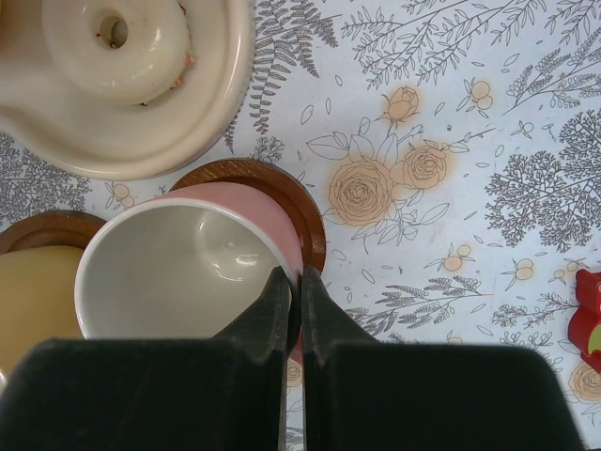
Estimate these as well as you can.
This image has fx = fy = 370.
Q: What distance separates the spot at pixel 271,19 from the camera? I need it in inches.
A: Approximately 8.0 in.
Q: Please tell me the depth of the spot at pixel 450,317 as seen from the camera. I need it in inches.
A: Approximately 9.9 in.
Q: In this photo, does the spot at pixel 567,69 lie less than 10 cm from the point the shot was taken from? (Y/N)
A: N.
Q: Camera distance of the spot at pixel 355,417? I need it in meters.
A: Approximately 0.031 m.
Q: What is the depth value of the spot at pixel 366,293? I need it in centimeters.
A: Approximately 25.0 cm.
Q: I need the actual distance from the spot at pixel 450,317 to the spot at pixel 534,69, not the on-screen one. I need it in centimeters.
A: Approximately 16.0 cm.
